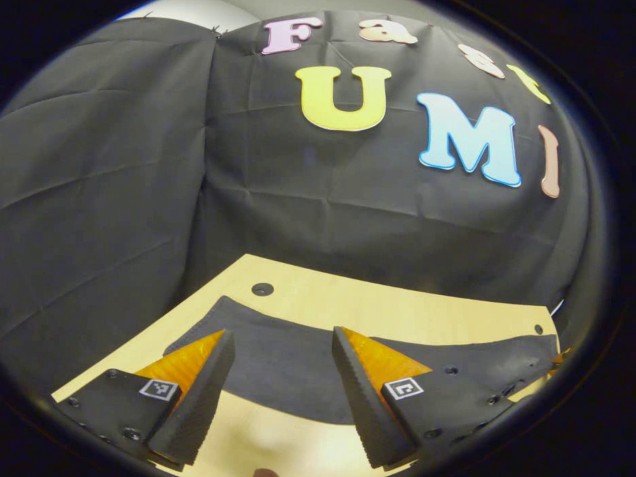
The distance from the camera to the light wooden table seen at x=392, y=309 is 56 centimeters.
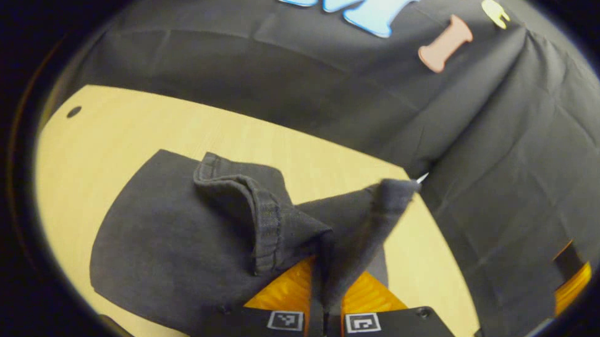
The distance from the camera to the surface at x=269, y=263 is 13 centimeters.
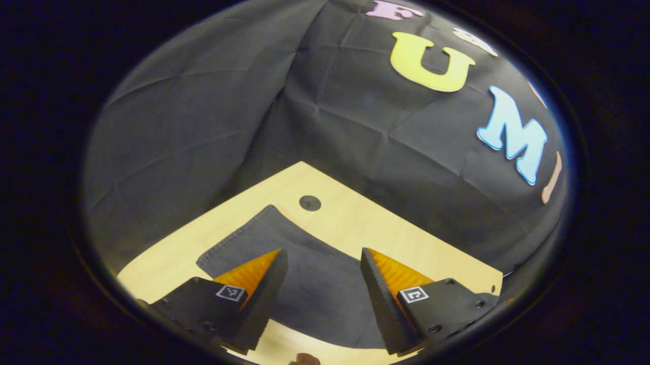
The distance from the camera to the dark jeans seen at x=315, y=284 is 26 centimeters.
